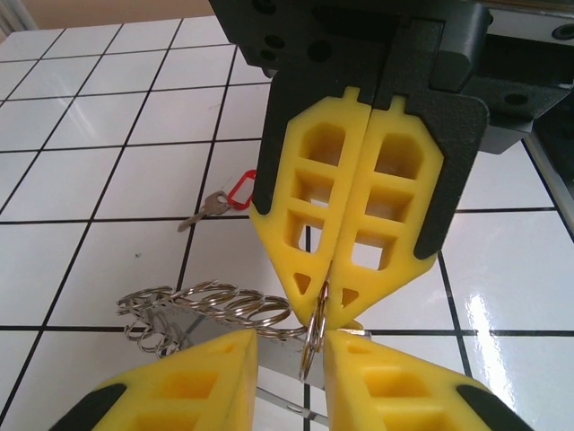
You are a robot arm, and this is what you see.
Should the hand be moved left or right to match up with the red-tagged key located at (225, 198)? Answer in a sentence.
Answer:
It's left for the red-tagged key located at (225, 198).
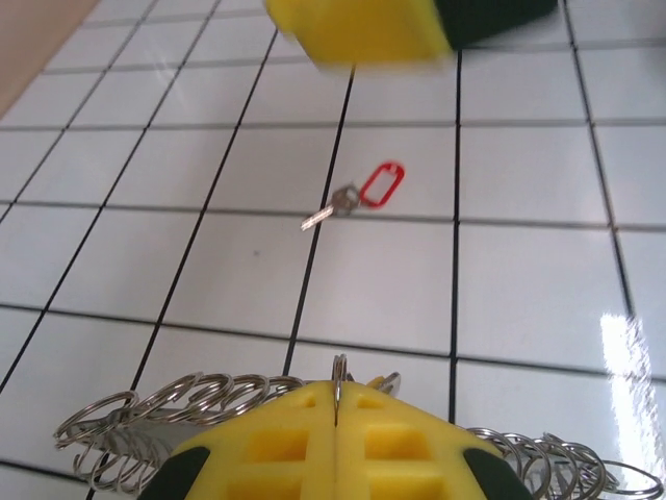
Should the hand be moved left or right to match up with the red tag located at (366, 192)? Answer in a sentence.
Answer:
It's right for the red tag located at (366, 192).
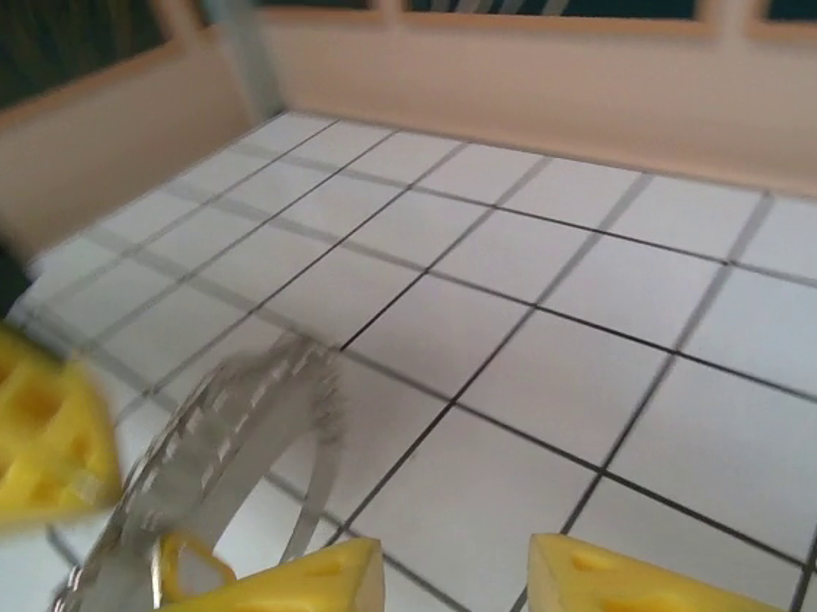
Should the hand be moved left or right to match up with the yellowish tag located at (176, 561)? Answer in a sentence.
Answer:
It's left for the yellowish tag located at (176, 561).
